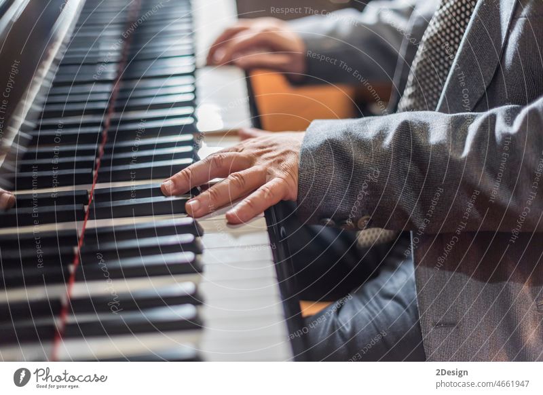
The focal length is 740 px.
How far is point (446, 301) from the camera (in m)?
0.492
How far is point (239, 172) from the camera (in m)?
0.481
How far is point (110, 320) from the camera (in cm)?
46.8
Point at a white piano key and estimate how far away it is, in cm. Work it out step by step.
Location: (239, 289)
Endpoints: (200, 290), (277, 287)
Apparent size = √((277 - 200)² + (290 - 287)²) = 77 px
True size ≈ 4.9 cm
Distance = focal length × true size / apparent size = 740 × 4.9 / 77 = 47.1 cm
